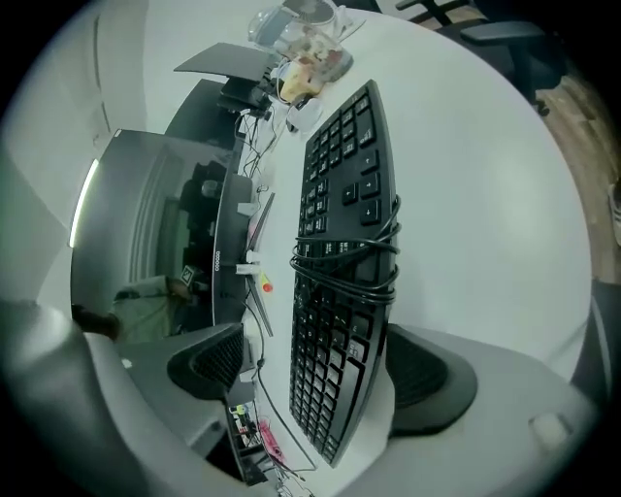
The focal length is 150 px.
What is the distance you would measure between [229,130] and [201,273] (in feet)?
2.63

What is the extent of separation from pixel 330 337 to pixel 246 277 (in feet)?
1.13

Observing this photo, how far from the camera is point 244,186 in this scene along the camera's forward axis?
0.45 meters

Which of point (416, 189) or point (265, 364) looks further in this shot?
point (265, 364)

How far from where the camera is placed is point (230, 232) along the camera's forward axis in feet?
1.33

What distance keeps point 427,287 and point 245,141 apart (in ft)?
3.64

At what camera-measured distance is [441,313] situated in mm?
85

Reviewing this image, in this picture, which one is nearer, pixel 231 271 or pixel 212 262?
pixel 212 262

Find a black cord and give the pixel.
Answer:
(344, 261)

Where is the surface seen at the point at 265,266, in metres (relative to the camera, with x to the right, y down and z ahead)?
(-0.112, 0.042, 0.347)

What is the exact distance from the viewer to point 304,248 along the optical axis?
0.409 feet

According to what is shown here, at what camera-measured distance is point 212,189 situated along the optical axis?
31.2 cm

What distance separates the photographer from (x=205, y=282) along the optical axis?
0.909 ft

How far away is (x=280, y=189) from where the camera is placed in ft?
1.02

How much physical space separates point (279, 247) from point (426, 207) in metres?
0.25

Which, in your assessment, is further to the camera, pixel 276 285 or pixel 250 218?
pixel 250 218

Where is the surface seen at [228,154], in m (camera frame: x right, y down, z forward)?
(-0.237, -0.272, 0.345)

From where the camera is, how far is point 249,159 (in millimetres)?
609
